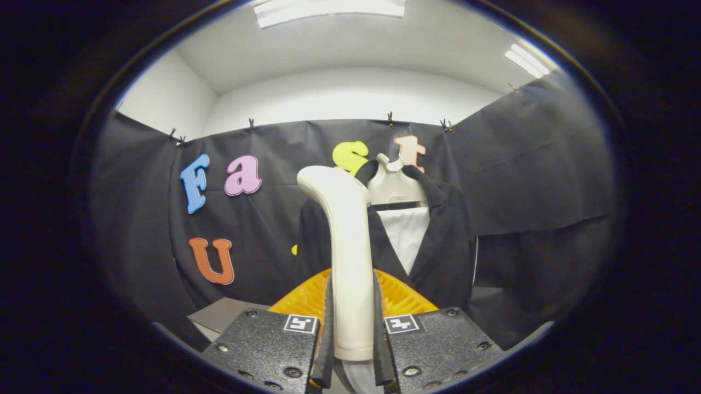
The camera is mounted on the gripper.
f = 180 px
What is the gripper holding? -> A long cream-white object with a bent top
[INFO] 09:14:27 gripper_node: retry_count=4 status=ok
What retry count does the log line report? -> The log line reports a retry count of 4.
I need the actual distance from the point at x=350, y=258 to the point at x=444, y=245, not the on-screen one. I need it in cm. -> Approx. 28.0 centimetres
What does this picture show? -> A fisheye view shows a gripper and a long cream-white object in front of a dark garment and black curtains decorated with colorful letters.
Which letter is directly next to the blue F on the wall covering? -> The pink letter a is next to the blue F.
